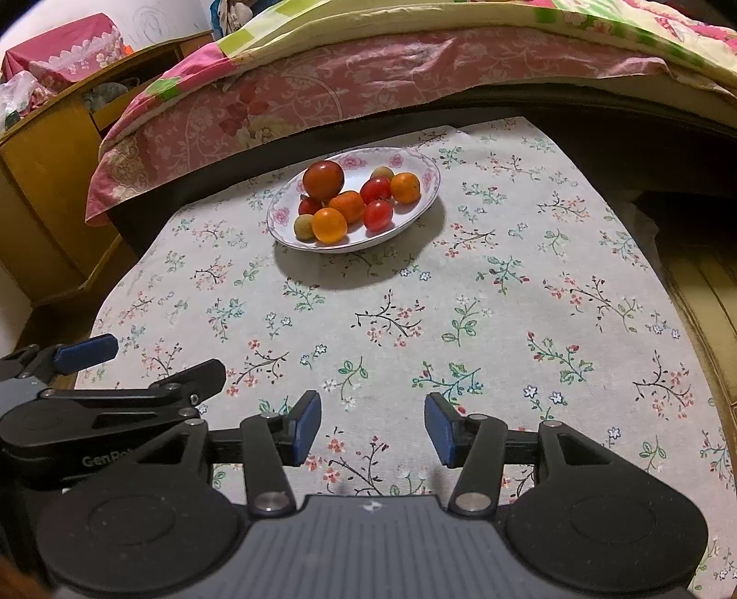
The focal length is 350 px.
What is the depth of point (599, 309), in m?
0.215
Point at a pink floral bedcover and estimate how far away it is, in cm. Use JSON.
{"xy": [162, 140], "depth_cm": 40.4}
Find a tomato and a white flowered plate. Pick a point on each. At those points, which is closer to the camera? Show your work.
Tomato: pixel (377, 215), depth ≈ 29.8 cm
White flowered plate: pixel (359, 163), depth ≈ 37.4 cm
Depths: 29.8 < 37.4
Closer to the camera: tomato
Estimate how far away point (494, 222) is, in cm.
29.6
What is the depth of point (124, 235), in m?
0.510
